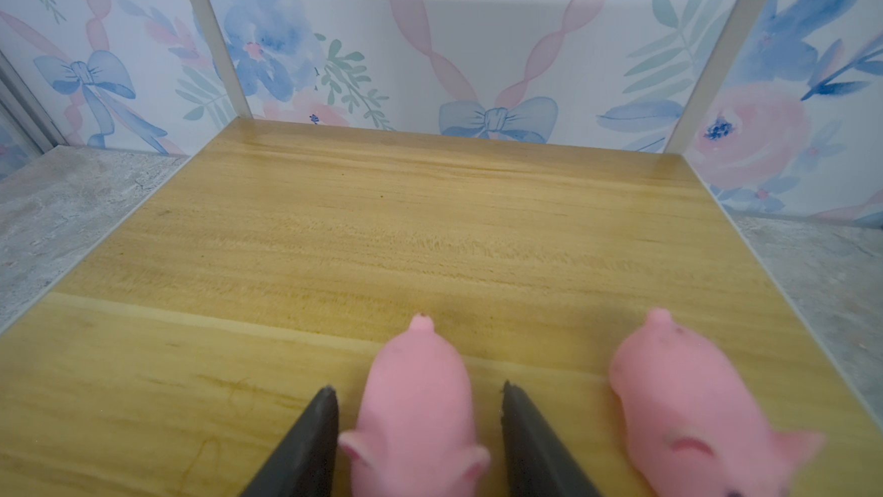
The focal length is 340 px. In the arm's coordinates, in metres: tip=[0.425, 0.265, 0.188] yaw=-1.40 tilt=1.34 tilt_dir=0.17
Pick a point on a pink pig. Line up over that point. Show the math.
Pink pig: at (420, 461)
Spot straight below the gripper: (415, 405)
Error right in the picture ≈ 0.001 m
Error up in the picture ≈ -0.015 m
Picture right, in the arm's axes = (cos(yaw), sin(yaw)) = (cos(-1.40), sin(-1.40)) = (0.170, -0.985)
Picture up, in the arm's axes = (-sin(yaw), cos(yaw)) = (0.985, 0.170)
Move = error right × picture right + error up × picture up = 0.001 × (0.170, -0.985) + (-0.015) × (0.985, 0.170) = (-0.015, -0.004) m
New position = tip + move = (0.425, 0.265) + (-0.015, -0.004) = (0.410, 0.261) m
Length of the move = √((-0.015)² + (-0.004)²) = 0.016 m
Lined up already (within 0.02 m)? 0.016 < 0.02, so yes
